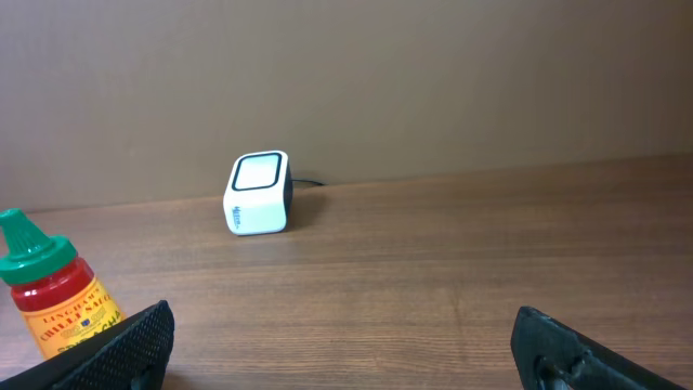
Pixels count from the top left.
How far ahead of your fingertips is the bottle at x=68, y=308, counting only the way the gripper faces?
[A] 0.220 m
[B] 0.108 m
[B]

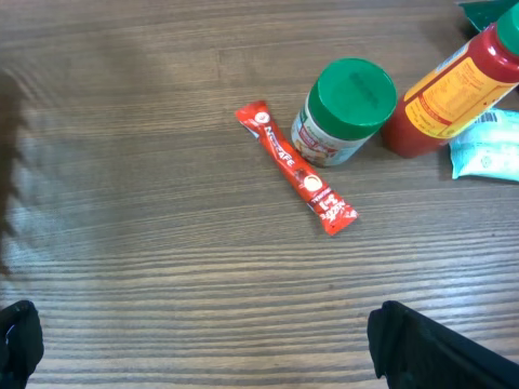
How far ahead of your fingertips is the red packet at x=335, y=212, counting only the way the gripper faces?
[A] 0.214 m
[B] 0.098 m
[A]

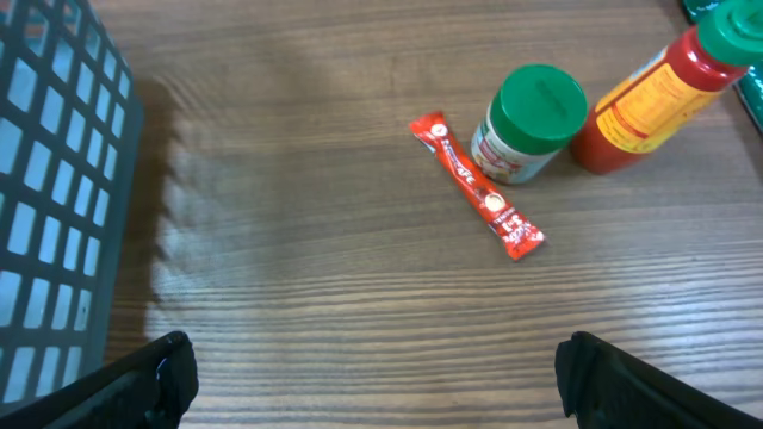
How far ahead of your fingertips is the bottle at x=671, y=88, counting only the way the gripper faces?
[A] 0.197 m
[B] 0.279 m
[A]

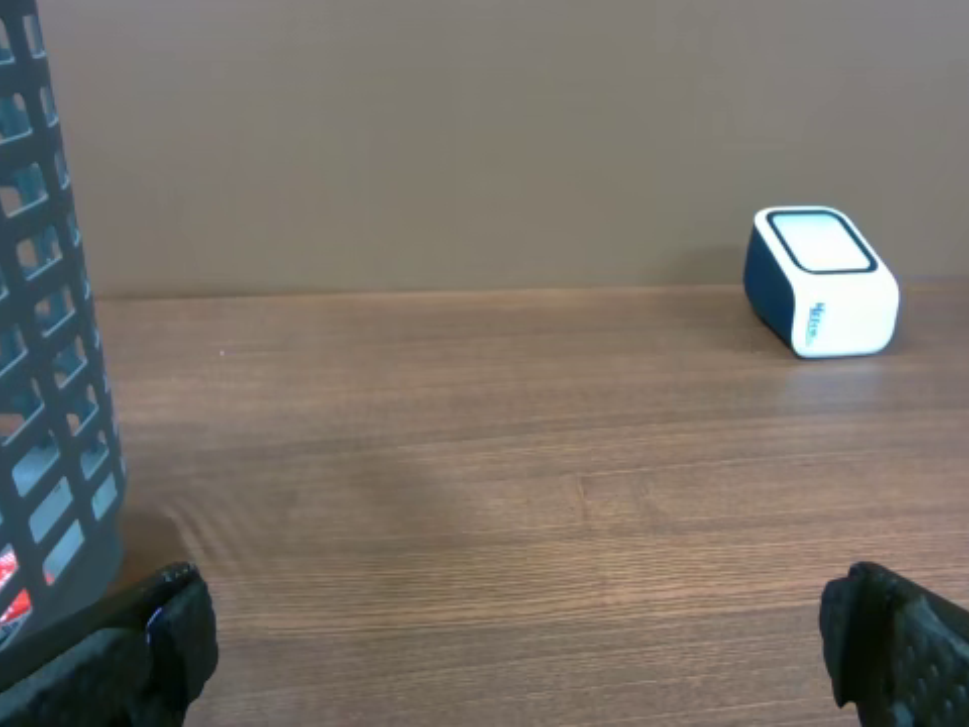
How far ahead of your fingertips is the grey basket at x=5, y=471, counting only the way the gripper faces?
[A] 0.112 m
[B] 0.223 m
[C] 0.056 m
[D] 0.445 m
[A]

